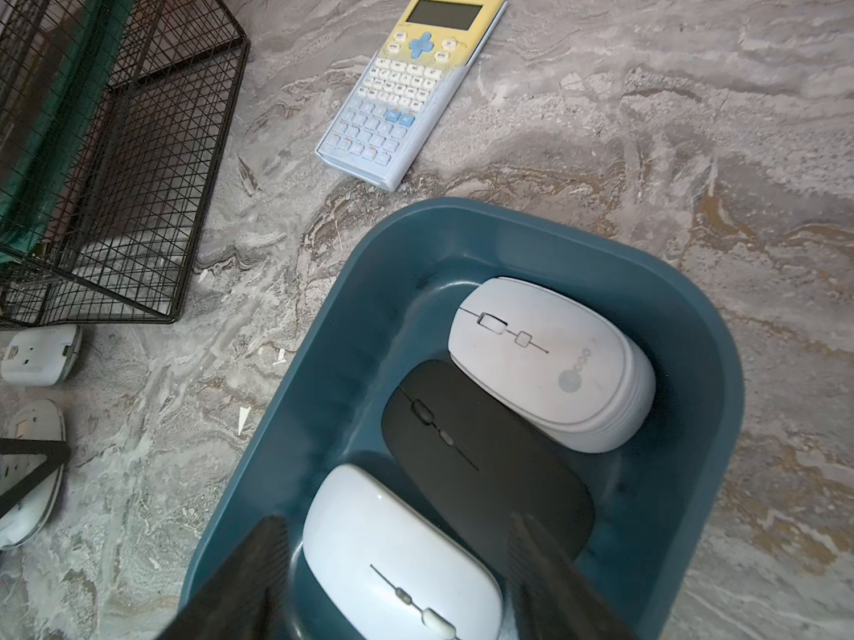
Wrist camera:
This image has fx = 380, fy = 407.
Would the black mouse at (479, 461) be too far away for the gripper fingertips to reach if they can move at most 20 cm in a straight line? no
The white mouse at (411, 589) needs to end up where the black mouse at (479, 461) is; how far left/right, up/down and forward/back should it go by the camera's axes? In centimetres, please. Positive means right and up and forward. [3.3, 5.2, 0.9]
